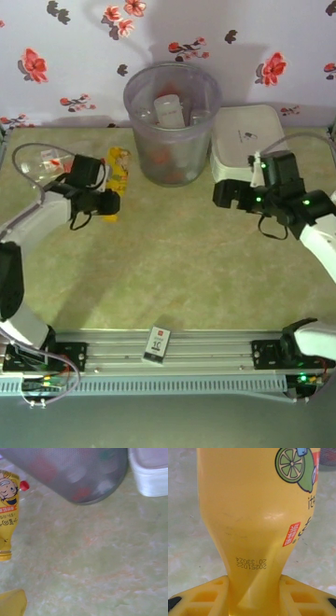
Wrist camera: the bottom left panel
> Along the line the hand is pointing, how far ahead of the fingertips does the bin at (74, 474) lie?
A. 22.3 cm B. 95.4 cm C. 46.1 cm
A
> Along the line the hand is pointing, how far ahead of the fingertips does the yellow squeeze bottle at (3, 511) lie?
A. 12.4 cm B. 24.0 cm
B
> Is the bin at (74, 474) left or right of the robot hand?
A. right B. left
B
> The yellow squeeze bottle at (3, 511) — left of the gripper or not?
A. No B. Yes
B
